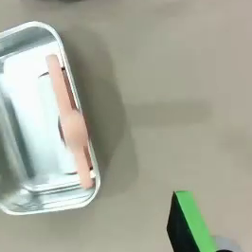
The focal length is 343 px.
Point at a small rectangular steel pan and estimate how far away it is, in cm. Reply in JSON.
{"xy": [25, 117], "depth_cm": 40.0}
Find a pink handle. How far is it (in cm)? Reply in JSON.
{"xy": [72, 123], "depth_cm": 31.5}
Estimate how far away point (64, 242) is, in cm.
40.8
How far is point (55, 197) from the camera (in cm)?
37.0
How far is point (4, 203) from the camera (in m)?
0.362
